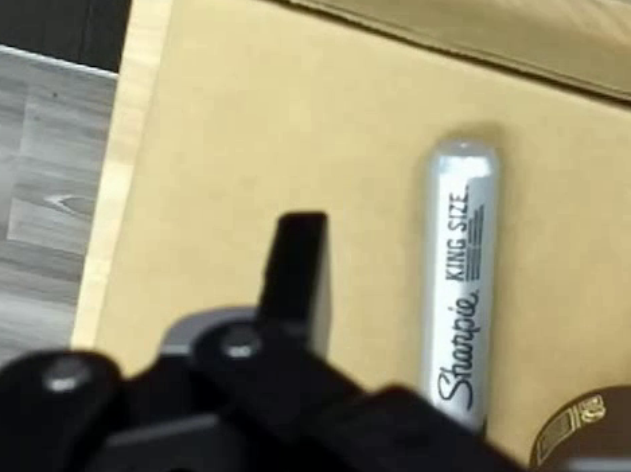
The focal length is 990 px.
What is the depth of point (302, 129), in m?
0.28
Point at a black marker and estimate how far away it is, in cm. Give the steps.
Pixel: (460, 287)
Edges: (425, 283), (493, 286)
Span in the image = √((493 - 425)² + (286 - 283)²) = 68 px
Physical span ≈ 2.0 cm
Depth = focal length × physical span / span in the image = 990 × 2.0 / 68 = 29.1 cm
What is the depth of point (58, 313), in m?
1.40
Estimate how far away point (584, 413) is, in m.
0.31
